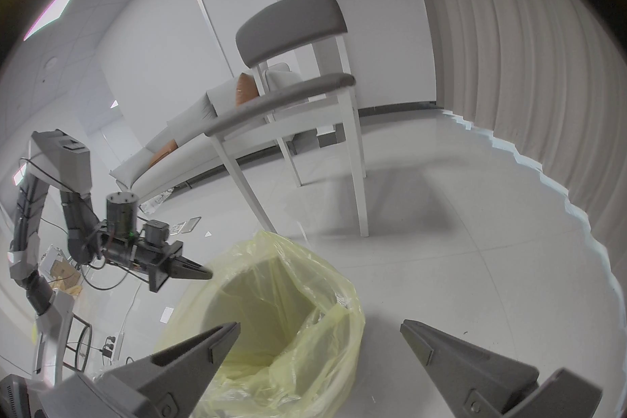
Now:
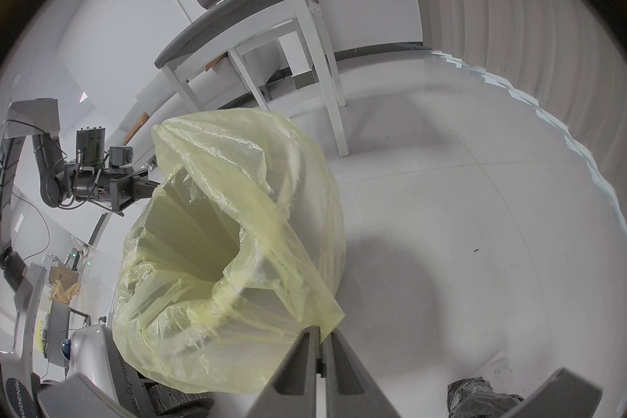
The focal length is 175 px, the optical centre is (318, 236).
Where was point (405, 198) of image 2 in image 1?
[413, 285]
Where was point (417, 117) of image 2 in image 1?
[429, 198]
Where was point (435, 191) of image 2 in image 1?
[438, 279]
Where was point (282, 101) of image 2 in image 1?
[306, 158]
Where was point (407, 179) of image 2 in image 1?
[416, 266]
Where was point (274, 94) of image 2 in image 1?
[298, 148]
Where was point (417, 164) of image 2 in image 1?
[425, 251]
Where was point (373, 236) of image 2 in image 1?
[384, 318]
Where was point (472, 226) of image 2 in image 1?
[464, 312]
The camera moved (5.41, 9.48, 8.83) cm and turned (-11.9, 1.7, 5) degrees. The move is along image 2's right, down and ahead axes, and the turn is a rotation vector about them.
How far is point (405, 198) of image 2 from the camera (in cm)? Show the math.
Match in image 1: (413, 285)
Lens distortion: too large to triangulate
Depth by eye ≈ 33.5 cm
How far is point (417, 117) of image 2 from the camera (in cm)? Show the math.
Match in image 1: (429, 198)
Lens distortion: too large to triangulate
Depth by eye ≈ 45.9 cm
